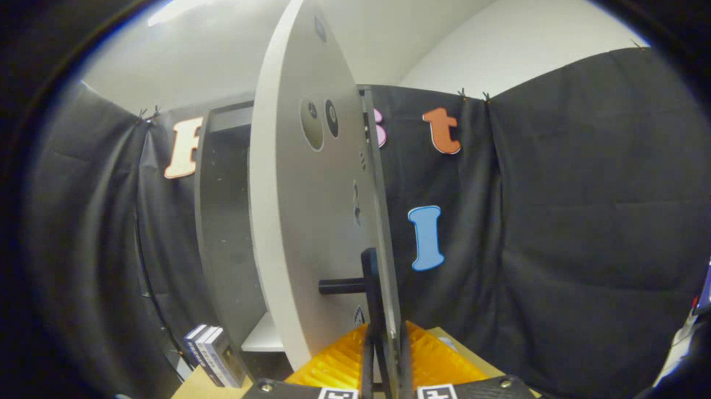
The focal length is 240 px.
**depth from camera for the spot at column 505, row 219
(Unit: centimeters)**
It's 107.9 cm away.

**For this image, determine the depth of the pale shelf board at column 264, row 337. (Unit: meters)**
It's about 0.449 m away.

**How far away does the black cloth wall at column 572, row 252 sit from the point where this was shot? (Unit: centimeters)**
Depth: 66.8 cm.

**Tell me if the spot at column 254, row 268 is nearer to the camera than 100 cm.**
yes

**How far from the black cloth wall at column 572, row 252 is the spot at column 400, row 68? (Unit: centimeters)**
Just about 269.9 cm.

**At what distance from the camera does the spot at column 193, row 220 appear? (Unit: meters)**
It's about 0.831 m away.

